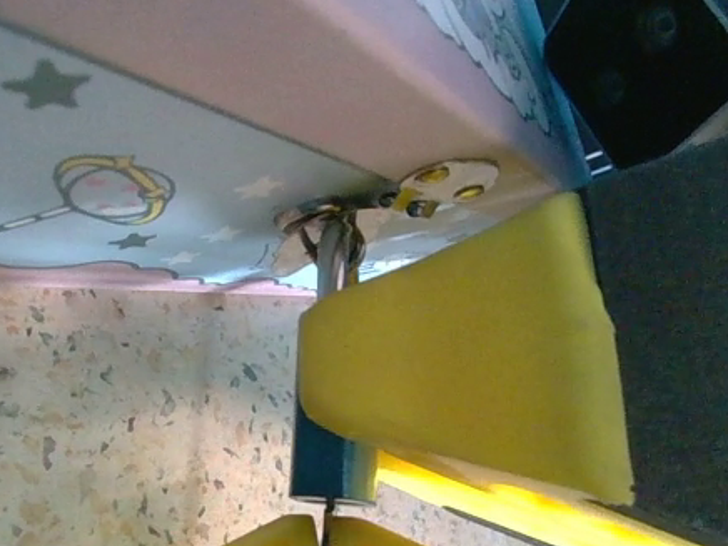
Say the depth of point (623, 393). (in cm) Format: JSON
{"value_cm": 7.2}
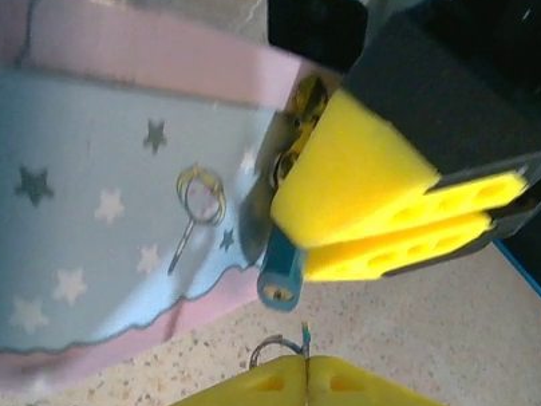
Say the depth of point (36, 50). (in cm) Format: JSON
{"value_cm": 8.4}
